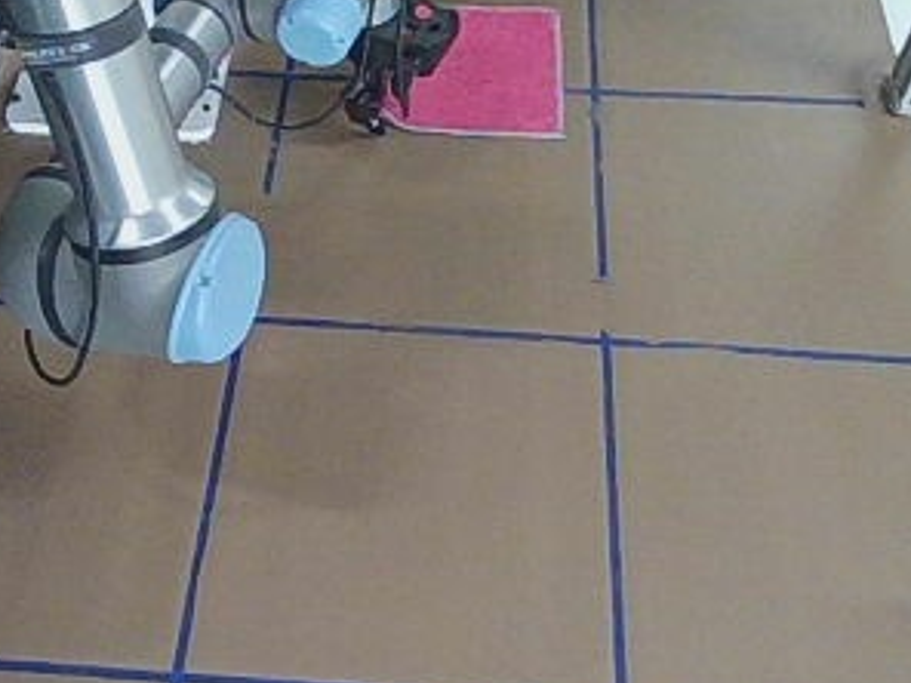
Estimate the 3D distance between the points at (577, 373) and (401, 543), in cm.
27.5
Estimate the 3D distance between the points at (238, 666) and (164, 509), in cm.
17.9
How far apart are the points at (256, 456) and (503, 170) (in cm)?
48.7
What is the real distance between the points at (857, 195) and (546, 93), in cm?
39.9
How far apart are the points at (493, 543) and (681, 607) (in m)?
0.184
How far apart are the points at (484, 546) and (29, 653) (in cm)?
43.4
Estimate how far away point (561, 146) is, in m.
1.409
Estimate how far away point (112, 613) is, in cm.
105.9
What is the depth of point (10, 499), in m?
1.125
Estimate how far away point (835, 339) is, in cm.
124.0
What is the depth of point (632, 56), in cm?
150.5
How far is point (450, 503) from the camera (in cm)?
112.3
